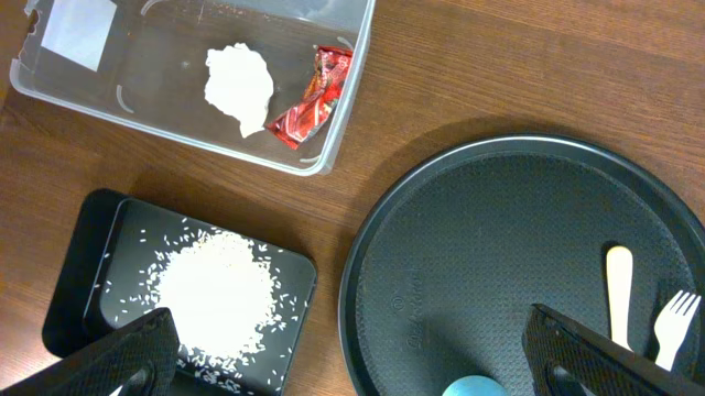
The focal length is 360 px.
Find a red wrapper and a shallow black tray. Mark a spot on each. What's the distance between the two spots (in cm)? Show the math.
Red wrapper: pixel (294, 127), depth: about 37.7 cm
Shallow black tray: pixel (488, 234), depth: about 37.2 cm
Offset across the image: about 23.2 cm
Depth offset = 37.7 - 37.2 = 0.5 cm
Distance = sqrt(offset across the image^2 + depth offset^2) = sqrt(23.2^2 + 0.5^2) = 23.2 cm
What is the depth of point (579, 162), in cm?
36.2
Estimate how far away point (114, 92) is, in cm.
43.5
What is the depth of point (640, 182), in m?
0.347
